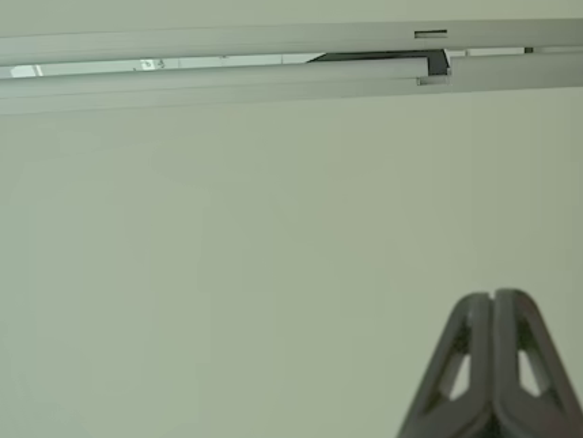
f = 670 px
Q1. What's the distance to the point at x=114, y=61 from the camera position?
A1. 76.8cm

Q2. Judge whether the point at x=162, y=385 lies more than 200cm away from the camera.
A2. no

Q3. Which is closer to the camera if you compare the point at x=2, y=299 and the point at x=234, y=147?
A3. the point at x=234, y=147

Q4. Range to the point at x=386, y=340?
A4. 90.1cm

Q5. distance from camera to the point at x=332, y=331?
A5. 90.1cm

